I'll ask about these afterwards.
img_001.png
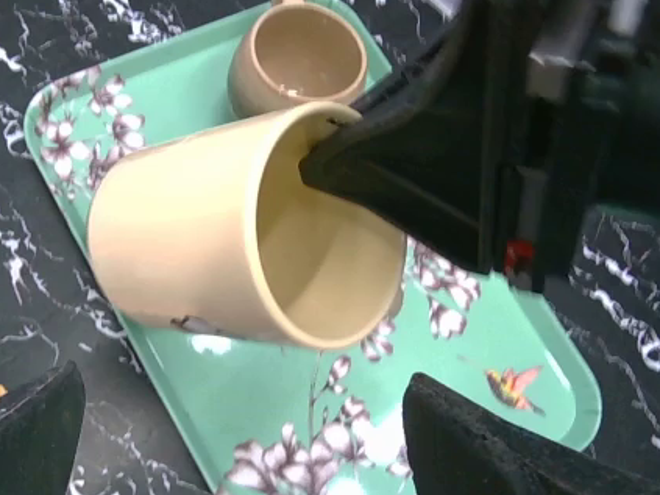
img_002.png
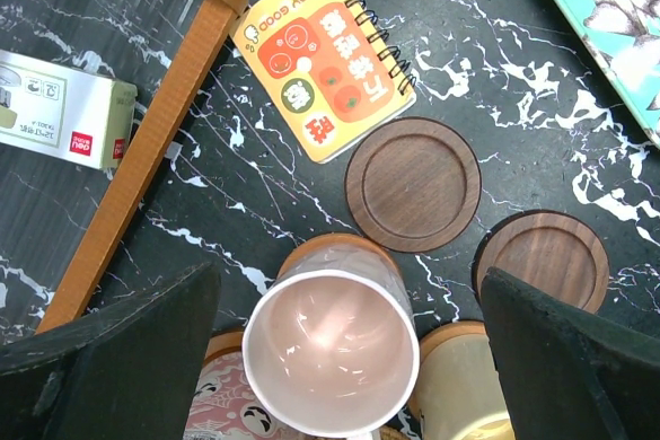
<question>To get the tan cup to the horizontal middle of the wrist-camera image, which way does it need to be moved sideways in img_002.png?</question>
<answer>left</answer>
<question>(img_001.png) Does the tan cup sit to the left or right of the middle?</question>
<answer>left</answer>
